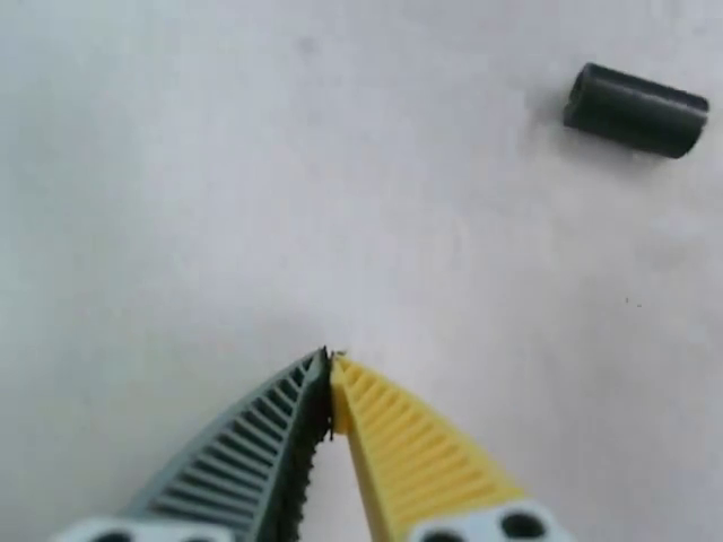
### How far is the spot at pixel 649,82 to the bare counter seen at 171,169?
0.134 m

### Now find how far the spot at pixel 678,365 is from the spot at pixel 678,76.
0.085 m

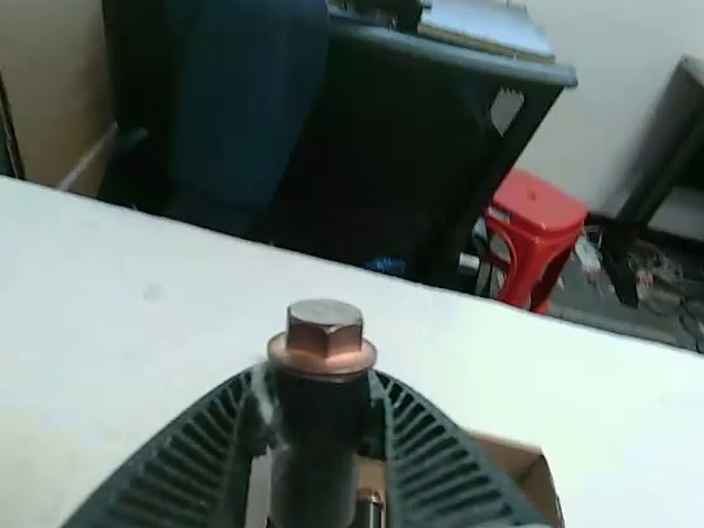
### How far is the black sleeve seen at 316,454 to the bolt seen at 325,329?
0.026 m

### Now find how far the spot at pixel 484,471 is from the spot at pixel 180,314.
0.372 m

